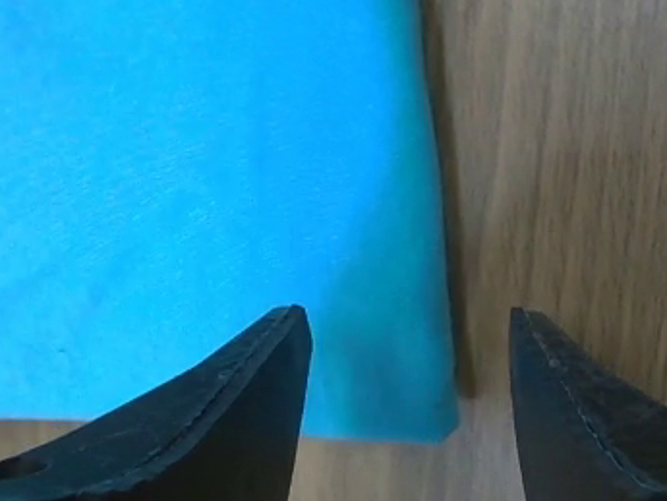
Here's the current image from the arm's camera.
**Question:** What is the Euclidean distance between pixel (468, 389) and pixel (126, 4)? Use inches. Round it. Answer in a sentence.
**Answer:** Taking depth into account, pixel (468, 389) and pixel (126, 4) are 5 inches apart.

**Question:** Calculate the distance from pixel (635, 207) to pixel (211, 167). Use inches. Round it. Answer in a sentence.
**Answer:** From pixel (635, 207) to pixel (211, 167) it is 4 inches.

**Question:** camera to pixel (126, 4) distance pls
Use inches. Round it. Answer in a sentence.
**Answer:** The estimated depth of pixel (126, 4) from the camera is 8 inches.

**Question:** In terms of distance to the camera, which is greater: pixel (211, 167) or pixel (635, 207)? Answer in a sentence.
**Answer:** Given pixel (211, 167) and pixel (635, 207), the farther one from the lens is pixel (211, 167).

**Question:** How much distance separates the camera from pixel (55, 115)? Use inches. Round it. Answer in a sentence.
**Answer:** In this image, the depth of pixel (55, 115) is roughly 8 inches.

**Question:** Estimate depth: pixel (468, 389). Use inches. Round it. Answer in a sentence.
**Answer:** From the lens, pixel (468, 389) is about 7 inches away.

**Question:** Need depth of pixel (283, 124) from the camera. Use inches. Round it. Answer in a sentence.
**Answer:** The scene depth at pixel (283, 124) is 7 inches.

**Question:** Is the camera more than 11 inches away from pixel (116, 169)?
**Answer:** No.

